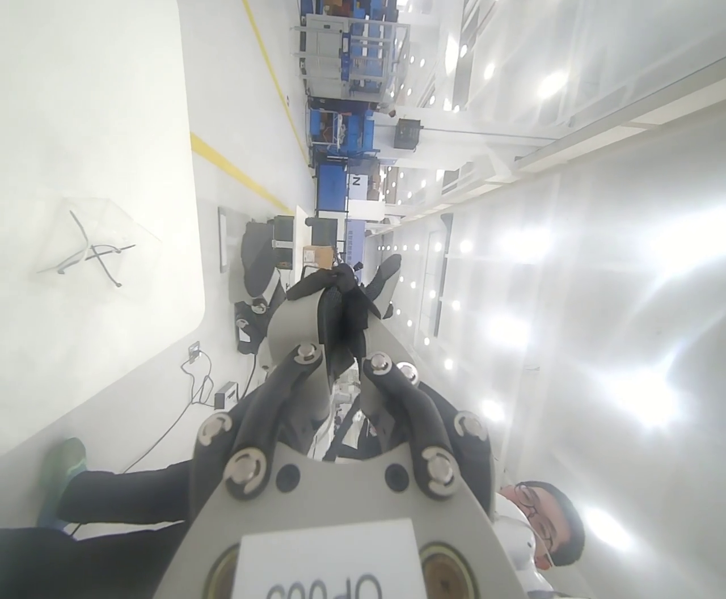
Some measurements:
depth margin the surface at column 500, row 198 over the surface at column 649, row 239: 2.0 metres
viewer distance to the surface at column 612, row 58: 3.3 metres
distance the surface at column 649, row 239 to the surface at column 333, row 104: 5.4 metres
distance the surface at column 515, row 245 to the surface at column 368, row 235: 3.5 metres
